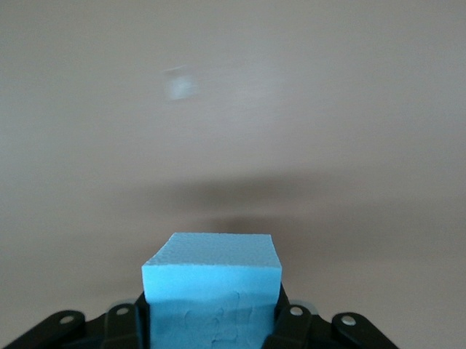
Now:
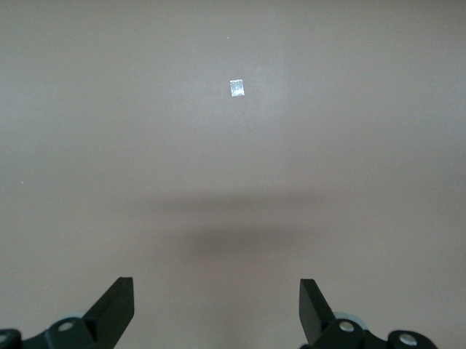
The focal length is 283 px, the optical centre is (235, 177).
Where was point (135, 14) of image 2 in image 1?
out of view
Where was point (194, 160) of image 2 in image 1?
[116, 241]
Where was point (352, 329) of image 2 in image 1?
on the gripper
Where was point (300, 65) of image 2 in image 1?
[309, 34]
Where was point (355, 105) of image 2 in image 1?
[430, 108]
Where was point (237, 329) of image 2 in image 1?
out of view
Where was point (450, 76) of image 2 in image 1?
out of view
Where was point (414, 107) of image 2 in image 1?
out of view
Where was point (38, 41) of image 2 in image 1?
out of view
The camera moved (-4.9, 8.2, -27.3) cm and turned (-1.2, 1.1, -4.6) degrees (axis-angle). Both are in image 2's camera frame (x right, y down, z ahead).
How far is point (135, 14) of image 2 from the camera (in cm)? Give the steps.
Same point in image 1: out of view, so can't triangulate
Depth by eye ≈ 51.1 cm
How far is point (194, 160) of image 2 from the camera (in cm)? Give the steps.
Same point in image 1: (116, 241)
Lens distortion: small
Without the rotation = (116, 241) rotated by (1.2, -1.1, 4.6) degrees = (106, 225)
Shift in x = 106 − 194 = -88 px
Pixels from centre = 106 − 235 = -129 px
Depth = (focal length × move right − pixels from centre × move ahead) ÷ shift = (283 × (-4.9) − (-129) × (-27.3)) ÷ (-88) = (-1386.7 − 3521.7) ÷ (-88) = -4908.4 ÷ (-88) = 55.8 cm
